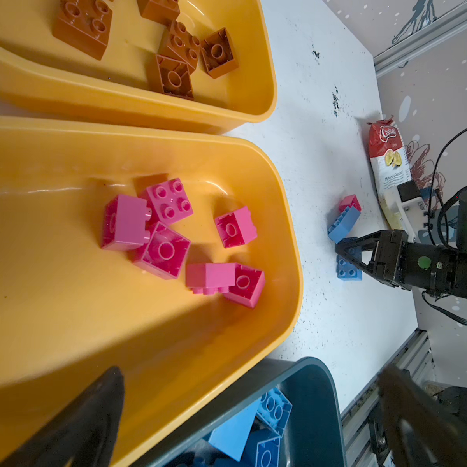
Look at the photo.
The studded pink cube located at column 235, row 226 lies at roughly 25.4 centimetres from the camera.
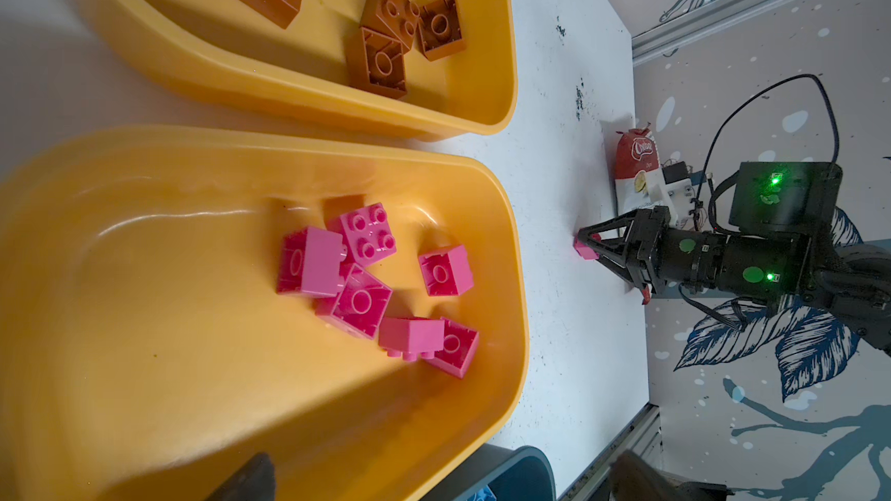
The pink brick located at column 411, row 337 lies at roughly 21.7 centimetres from the camera.
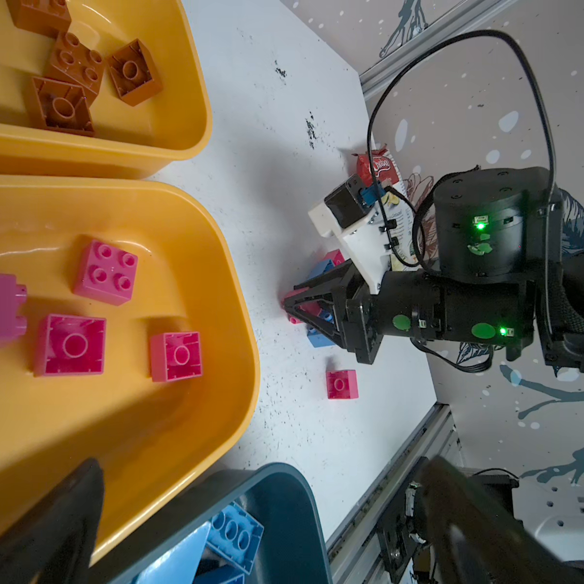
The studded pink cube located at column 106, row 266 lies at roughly 21.6 centimetres from the camera.
